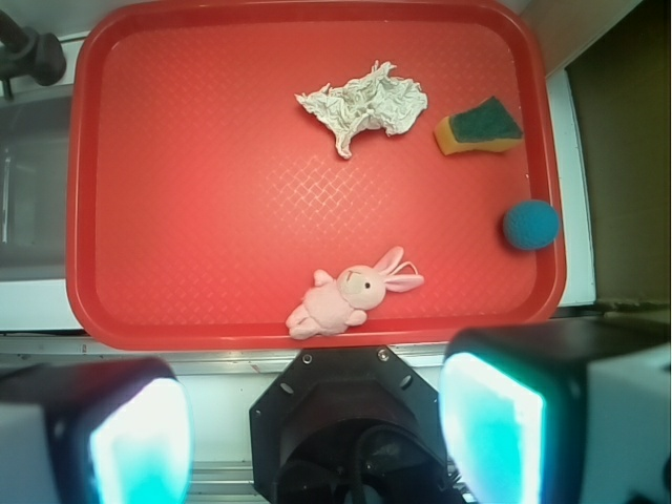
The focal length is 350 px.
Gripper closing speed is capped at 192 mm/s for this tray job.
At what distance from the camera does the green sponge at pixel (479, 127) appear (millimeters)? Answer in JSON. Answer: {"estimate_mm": 270}
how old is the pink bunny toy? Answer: Can't tell its age from a photo.
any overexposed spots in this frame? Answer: Yes, the glowing cyan-white areas on the gripper fingers at the bottom are blown out.
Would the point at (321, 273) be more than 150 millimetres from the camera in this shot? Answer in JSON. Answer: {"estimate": true}
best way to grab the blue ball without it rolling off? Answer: Center the fingers on either side of it and close slowly so it doesn't get nudged away.
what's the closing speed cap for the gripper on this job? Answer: It's capped at 192 mm/s.
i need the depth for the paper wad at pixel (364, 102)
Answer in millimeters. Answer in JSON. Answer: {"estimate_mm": 270}
